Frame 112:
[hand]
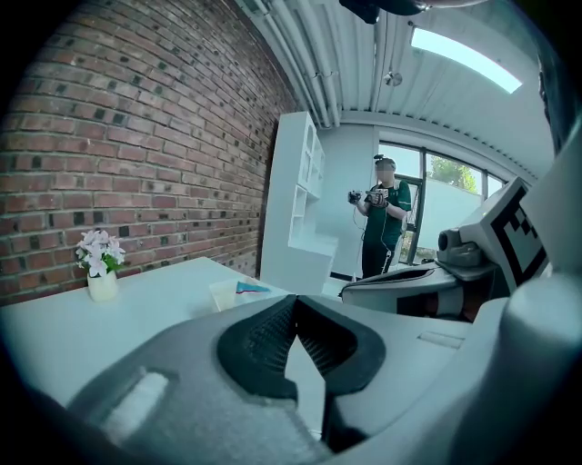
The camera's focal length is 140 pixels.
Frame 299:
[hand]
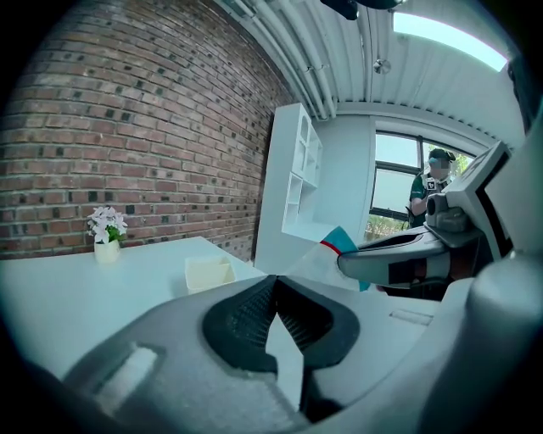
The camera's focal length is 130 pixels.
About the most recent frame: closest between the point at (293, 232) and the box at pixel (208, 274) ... the box at pixel (208, 274)
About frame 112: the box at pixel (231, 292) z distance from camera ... 27.2 centimetres
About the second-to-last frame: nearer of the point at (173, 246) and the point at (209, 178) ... the point at (173, 246)
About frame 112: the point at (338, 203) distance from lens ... 204.5 centimetres
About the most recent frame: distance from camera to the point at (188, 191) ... 63.8 centimetres
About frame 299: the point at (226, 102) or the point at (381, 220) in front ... the point at (226, 102)
